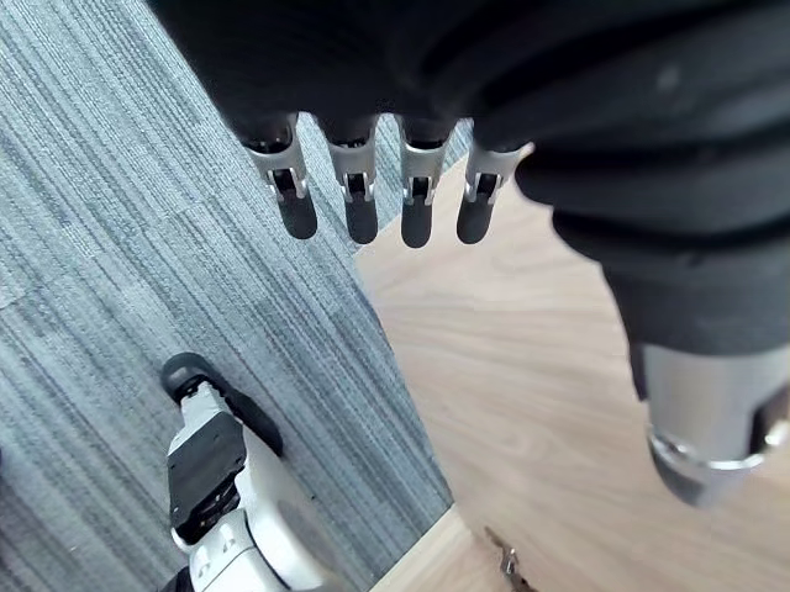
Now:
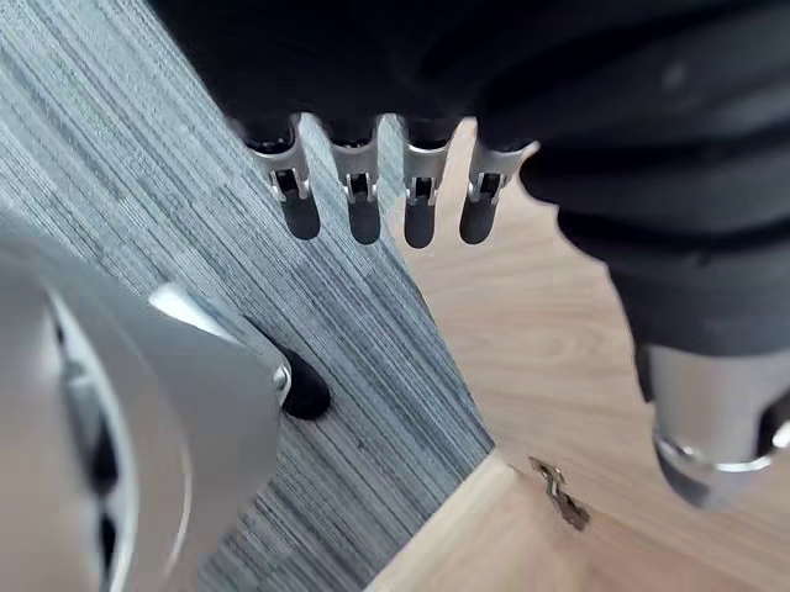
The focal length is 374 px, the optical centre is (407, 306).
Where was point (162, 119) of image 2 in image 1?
[118, 137]
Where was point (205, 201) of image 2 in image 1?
[160, 229]
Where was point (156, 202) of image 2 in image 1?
[105, 229]
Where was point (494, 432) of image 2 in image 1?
[454, 490]
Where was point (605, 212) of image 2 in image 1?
on the gripper
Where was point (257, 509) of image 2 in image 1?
hidden
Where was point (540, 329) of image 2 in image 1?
[498, 421]
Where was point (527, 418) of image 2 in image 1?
[486, 493]
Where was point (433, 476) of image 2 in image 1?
[390, 531]
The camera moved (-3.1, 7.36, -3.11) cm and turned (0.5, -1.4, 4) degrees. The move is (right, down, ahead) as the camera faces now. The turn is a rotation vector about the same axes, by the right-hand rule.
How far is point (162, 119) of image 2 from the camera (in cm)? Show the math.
Same point in image 1: (118, 137)
Lens distortion: small
Without the rotation = (118, 137) rotated by (-0.5, 1.4, -4) degrees = (123, 164)
Shift in y = 164 - 119 = 45 px
Pixels from centre = 164 - 306 = -142 px
Depth = (focal length * move down - pixels from centre * move ahead) / shift = (374 * 7.36 - (-142) * (-3.11)) / 45 = (2752.64 - 441.62) / 45 = 2311.02 / 45 = 51.4 cm
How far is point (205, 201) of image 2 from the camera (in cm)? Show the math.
Same point in image 1: (160, 229)
Lens distortion: small
Without the rotation = (160, 229) rotated by (-0.5, 1.4, -4) degrees = (169, 250)
Shift in y = 250 - 201 = 49 px
Pixels from centre = 250 - 306 = -56 px
Depth = (focal length * move down - pixels from centre * move ahead) / shift = (374 * 7.36 - (-56) * (-3.11)) / 49 = (2752.64 - 174.16) / 49 = 2578.48 / 49 = 52.6 cm
